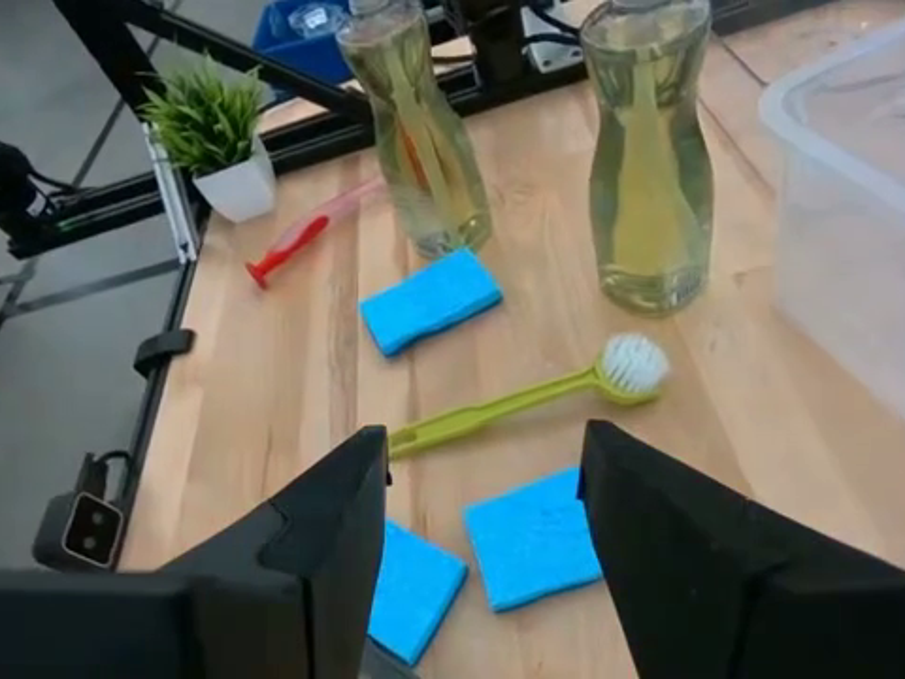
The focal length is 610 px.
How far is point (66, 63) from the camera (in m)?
3.990
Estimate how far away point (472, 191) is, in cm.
49.7
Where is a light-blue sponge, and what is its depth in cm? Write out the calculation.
Pixel: (526, 527)
Edges: (518, 489), (552, 593)
Span in pixels = √((552 - 518)² + (593 - 489)²) = 109 px
Physical span ≈ 6.0 cm
Depth = focal length × physical span / span in pixels = 610 × 6.0 / 109 = 33.6 cm
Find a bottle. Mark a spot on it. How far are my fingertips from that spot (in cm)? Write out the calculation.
Where the fingertips would meet: at (479, 447), depth ≈ 10.9 cm
Bottle: at (640, 34), depth ≈ 29.0 cm
Ahead = object depth - fingertip depth = 29.0 - 10.9 = 18.1 cm
Right of the fingertips ≈ 9.5 cm
Down from the fingertips ≈ -16.7 cm
Distance = √(ahead² + right² + down²) = √(18.1² + 9.5² + (-16.7)²) = 26.4 cm
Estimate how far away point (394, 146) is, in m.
0.456
